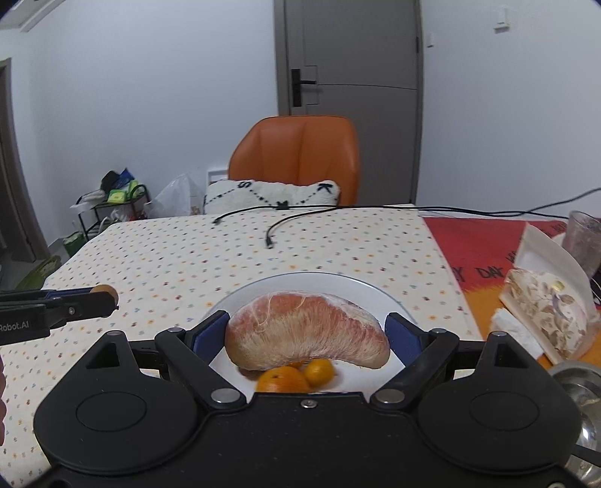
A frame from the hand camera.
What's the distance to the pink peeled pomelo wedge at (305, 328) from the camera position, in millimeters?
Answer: 117
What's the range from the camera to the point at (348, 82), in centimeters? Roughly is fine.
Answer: 140
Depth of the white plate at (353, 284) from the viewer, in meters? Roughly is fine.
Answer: 0.29
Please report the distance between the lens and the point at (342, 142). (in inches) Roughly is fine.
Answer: 31
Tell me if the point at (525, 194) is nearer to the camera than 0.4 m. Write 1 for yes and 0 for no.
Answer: 0
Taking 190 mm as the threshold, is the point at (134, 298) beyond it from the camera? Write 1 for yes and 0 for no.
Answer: 1
